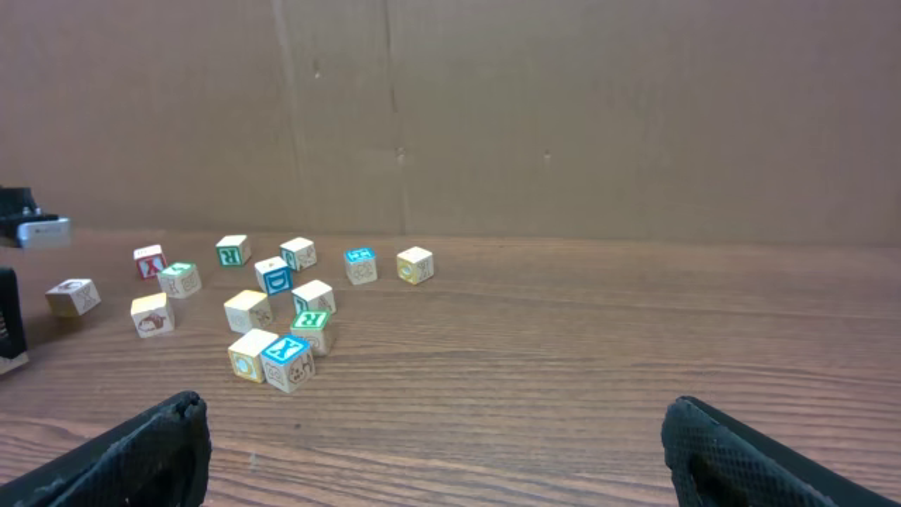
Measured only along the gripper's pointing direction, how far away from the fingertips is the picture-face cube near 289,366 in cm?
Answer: 21.8
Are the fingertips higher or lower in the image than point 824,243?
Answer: lower
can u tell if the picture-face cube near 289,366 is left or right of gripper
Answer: left
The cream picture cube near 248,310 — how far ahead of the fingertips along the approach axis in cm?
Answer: 29.8
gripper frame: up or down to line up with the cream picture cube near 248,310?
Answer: down
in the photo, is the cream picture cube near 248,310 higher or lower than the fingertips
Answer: higher
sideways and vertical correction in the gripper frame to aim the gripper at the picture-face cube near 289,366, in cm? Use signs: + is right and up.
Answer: [-12.6, -16.2]
